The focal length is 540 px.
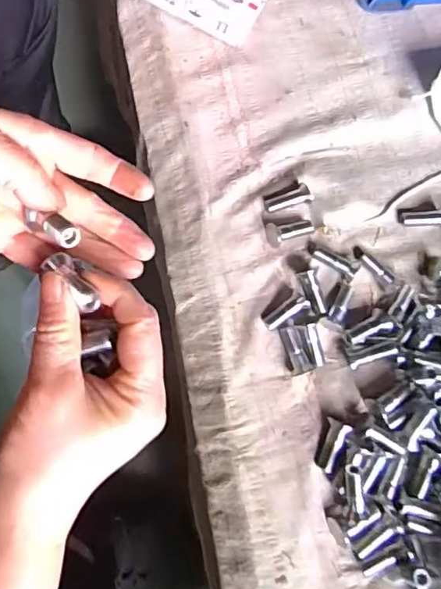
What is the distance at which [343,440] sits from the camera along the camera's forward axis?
1.370 feet

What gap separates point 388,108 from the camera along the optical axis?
462 mm

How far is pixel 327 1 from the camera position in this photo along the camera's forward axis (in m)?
0.46

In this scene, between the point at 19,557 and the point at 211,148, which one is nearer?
the point at 19,557

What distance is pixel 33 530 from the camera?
0.25 meters

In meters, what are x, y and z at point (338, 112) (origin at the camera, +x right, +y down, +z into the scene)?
(0.101, -0.155, 0.454)

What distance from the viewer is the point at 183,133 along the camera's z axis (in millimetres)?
425

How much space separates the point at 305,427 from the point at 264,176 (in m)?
0.19

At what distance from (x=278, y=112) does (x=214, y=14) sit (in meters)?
0.10

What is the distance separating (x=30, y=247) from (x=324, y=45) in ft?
1.07

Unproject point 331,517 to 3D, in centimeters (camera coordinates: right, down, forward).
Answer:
(7.5, 14.9, 42.5)

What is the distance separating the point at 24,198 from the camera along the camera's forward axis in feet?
0.84

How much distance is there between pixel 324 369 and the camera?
441 mm

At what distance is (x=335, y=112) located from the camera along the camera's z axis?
0.45m

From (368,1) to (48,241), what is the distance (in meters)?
0.38

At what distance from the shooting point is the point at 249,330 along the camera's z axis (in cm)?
42.3

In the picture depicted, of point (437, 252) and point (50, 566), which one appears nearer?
point (50, 566)

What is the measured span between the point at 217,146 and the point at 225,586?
324mm

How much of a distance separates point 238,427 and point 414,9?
1.285ft

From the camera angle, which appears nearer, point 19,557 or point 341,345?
point 19,557

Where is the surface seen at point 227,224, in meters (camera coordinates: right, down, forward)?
(0.005, -0.056, 0.426)
